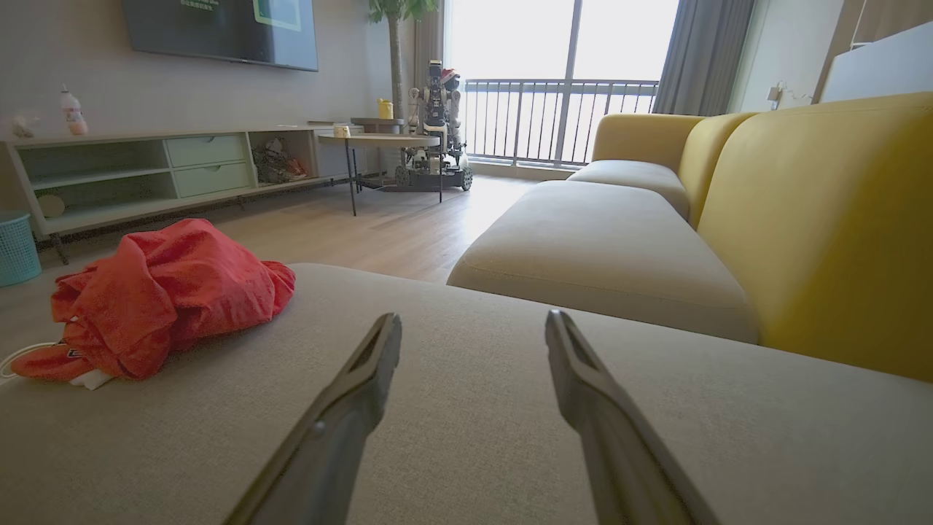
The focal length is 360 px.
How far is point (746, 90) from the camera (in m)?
2.401
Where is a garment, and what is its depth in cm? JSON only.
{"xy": [183, 289], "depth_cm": 32.4}
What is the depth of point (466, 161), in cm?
330.9
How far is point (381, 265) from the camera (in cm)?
156.7
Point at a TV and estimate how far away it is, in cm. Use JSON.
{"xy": [254, 31], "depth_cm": 222.1}
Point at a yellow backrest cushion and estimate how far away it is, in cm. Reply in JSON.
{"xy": [818, 217], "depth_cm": 52.8}
